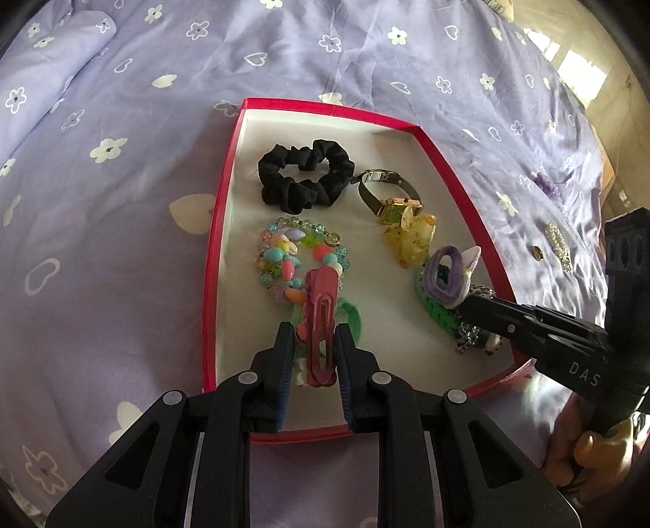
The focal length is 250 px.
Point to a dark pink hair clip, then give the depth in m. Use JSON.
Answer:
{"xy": [321, 321], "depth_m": 0.118}

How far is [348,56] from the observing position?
12.63 inches

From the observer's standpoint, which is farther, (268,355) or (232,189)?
(232,189)

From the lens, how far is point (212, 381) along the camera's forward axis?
0.099 meters

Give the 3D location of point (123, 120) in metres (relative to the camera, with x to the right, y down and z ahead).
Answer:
(-0.219, -0.169, 0.189)

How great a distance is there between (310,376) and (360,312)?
0.195ft

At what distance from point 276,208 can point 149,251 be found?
0.311 feet

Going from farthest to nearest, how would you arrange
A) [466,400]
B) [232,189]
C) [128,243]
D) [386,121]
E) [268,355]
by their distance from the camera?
[386,121]
[232,189]
[128,243]
[268,355]
[466,400]

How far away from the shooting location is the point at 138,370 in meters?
0.099

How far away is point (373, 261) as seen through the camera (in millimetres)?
172

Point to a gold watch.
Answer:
(390, 199)

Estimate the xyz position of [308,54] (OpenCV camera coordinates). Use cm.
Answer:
(-0.8, -34.9, 30.0)

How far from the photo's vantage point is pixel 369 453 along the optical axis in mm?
94

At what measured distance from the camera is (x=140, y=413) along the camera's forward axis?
3.43 inches

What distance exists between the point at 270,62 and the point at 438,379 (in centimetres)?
43.6

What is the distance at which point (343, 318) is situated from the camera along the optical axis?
139 millimetres

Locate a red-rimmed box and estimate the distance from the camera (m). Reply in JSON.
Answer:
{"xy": [219, 228], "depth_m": 0.138}

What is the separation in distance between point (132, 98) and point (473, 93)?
2.094 feet

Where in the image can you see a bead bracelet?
[284,252]

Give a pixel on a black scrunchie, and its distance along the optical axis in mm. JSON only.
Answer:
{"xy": [305, 181], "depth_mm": 180}

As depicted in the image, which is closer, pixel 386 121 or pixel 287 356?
pixel 287 356

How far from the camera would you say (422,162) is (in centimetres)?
24.8

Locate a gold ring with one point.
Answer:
[537,253]
